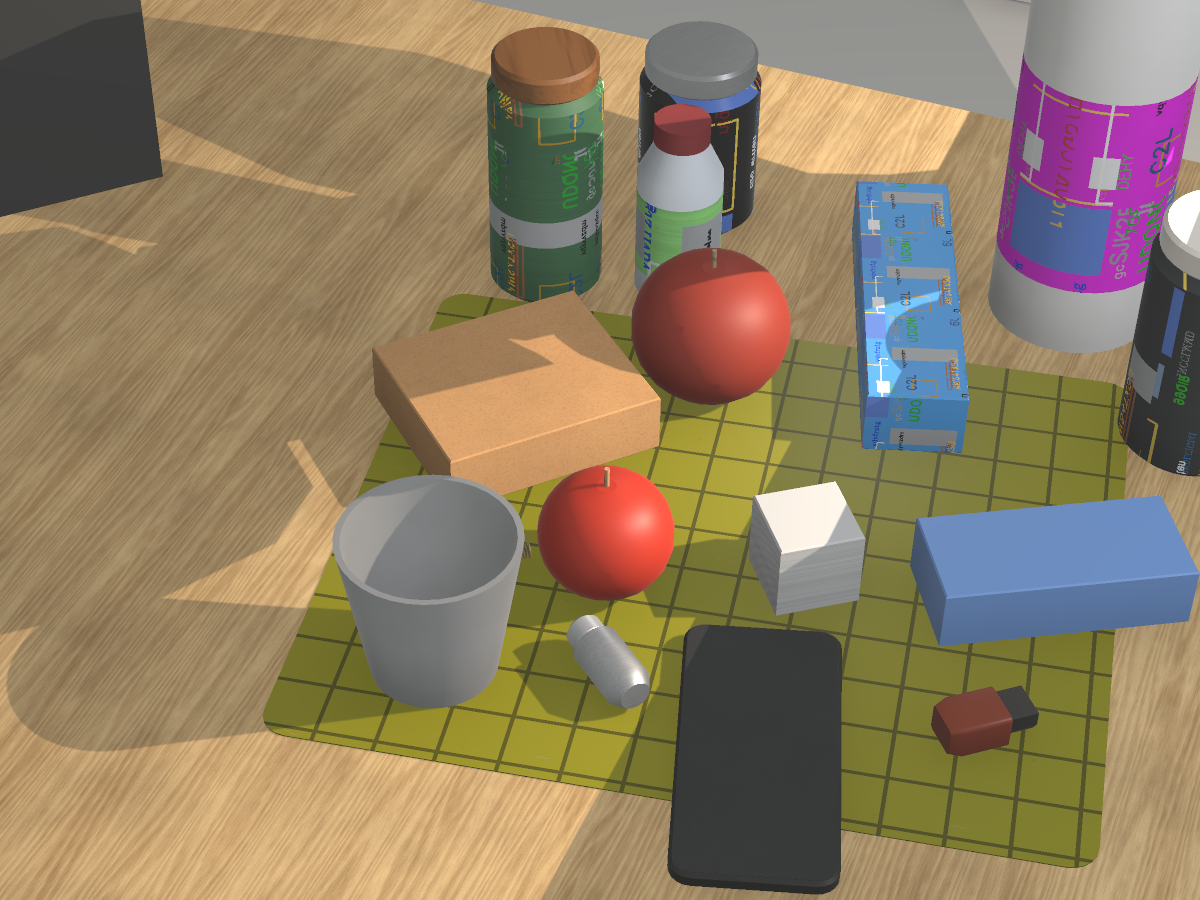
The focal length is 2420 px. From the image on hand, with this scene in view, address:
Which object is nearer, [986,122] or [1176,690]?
[1176,690]

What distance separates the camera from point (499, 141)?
125.6 centimetres

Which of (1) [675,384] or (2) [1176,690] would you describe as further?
(1) [675,384]

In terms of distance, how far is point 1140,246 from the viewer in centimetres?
125.4

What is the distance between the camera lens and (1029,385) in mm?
1270

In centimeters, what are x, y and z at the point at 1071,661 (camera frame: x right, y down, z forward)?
(21.8, 9.8, 111.6)

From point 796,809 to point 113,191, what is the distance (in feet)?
1.957

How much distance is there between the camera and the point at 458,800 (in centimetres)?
104.9

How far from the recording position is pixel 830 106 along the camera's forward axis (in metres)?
1.475

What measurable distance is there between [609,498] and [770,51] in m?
1.767

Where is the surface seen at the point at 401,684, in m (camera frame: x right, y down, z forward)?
(-0.089, 0.105, 1.079)

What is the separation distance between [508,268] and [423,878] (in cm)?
40.2

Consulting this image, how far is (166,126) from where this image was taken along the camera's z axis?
1.449 metres

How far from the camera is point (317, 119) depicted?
1457 mm

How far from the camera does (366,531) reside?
1.087 metres

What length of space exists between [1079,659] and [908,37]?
180.9 centimetres

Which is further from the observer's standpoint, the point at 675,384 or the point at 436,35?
the point at 436,35
